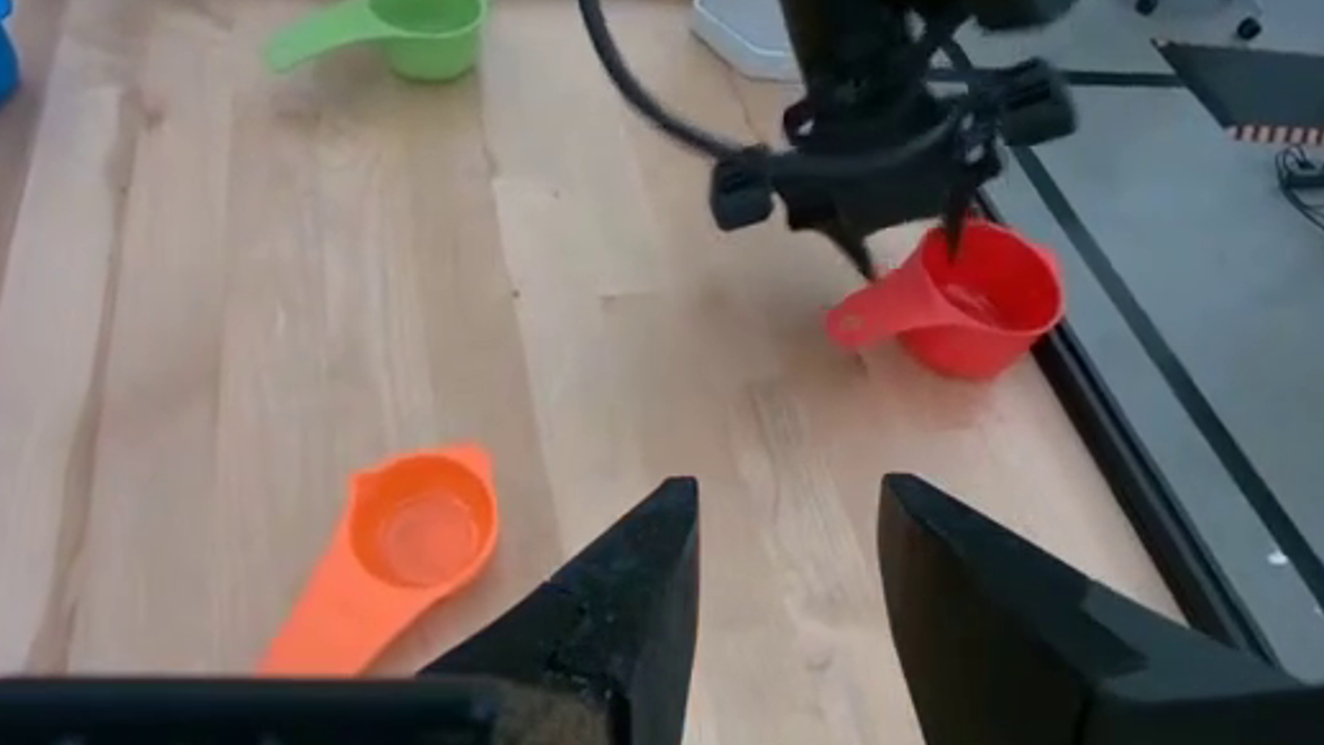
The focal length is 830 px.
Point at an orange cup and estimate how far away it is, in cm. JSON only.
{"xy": [413, 541], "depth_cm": 35.0}
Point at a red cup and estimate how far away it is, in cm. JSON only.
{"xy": [984, 288], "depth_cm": 49.3}
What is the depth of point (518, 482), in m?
0.382
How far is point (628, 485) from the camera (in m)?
0.394
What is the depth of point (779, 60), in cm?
59.6
